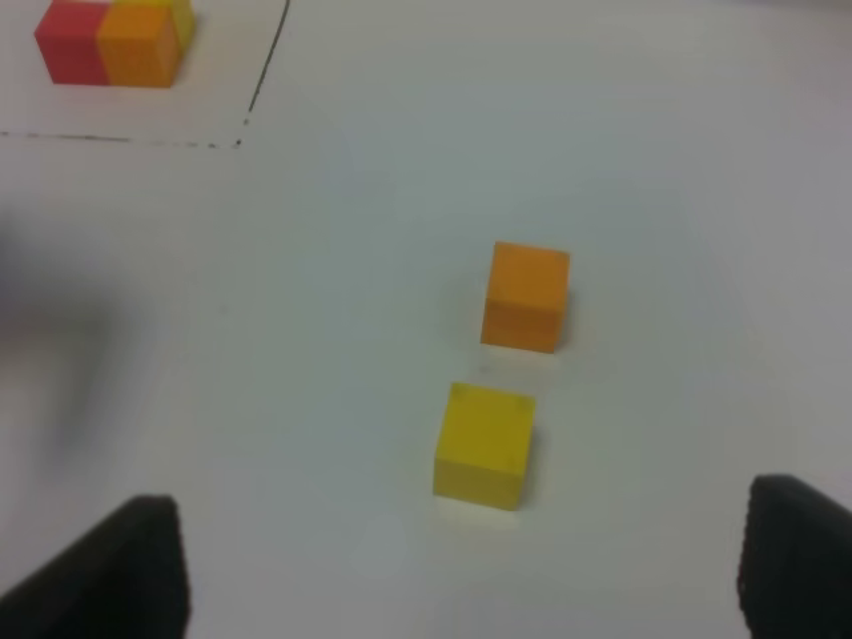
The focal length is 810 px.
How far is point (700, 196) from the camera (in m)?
0.53
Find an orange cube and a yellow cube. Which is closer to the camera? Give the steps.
Orange cube: pixel (525, 296), depth: about 41.5 cm
Yellow cube: pixel (483, 447), depth: about 36.1 cm
Compare the depths: 36.1 < 41.5
Answer: yellow cube
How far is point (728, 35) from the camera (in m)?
0.64
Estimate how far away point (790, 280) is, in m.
0.48
